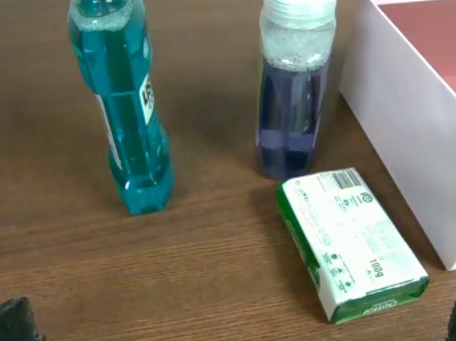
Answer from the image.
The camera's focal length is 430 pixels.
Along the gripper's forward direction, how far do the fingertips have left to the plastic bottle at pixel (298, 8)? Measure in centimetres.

17.7

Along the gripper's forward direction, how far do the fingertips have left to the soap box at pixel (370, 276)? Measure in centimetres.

10.8

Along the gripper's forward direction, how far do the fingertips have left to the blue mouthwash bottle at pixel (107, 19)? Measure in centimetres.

13.3

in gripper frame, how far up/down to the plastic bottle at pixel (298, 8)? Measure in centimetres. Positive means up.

4.7

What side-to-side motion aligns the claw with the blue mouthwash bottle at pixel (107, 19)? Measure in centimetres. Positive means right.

-6.4

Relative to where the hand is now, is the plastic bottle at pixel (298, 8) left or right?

right

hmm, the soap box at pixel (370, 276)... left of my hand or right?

right

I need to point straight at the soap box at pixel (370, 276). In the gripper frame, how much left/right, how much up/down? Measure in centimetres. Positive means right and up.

(6.4, -7.9)

